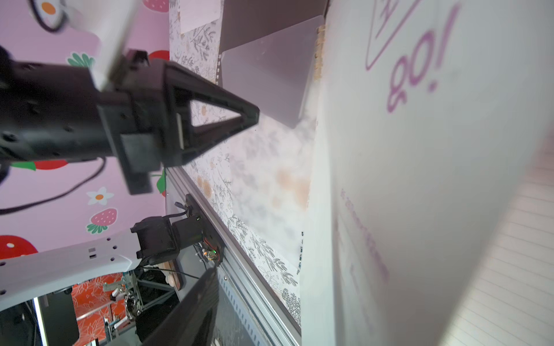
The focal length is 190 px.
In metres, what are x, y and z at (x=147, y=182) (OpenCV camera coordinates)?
(-0.084, 0.007, 0.130)

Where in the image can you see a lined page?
[524, 254]

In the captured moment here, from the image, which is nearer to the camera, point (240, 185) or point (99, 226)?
point (240, 185)

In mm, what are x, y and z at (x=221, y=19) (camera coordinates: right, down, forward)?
(-85, -233, 317)

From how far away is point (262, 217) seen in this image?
307mm

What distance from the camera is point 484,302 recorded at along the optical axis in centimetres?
14.4

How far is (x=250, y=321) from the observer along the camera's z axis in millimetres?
369

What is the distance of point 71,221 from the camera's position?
1.846ft

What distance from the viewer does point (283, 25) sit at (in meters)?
0.219

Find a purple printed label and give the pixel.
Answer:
(419,60)

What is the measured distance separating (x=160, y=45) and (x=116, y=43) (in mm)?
542

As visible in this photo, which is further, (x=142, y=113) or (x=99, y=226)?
(x=99, y=226)

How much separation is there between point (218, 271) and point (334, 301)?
426 millimetres

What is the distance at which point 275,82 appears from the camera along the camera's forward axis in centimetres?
24.4

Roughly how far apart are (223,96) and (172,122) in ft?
0.144

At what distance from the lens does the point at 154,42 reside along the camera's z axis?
512 mm

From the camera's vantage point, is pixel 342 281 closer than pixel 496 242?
No

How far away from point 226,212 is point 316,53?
309mm

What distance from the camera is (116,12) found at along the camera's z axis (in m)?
0.099
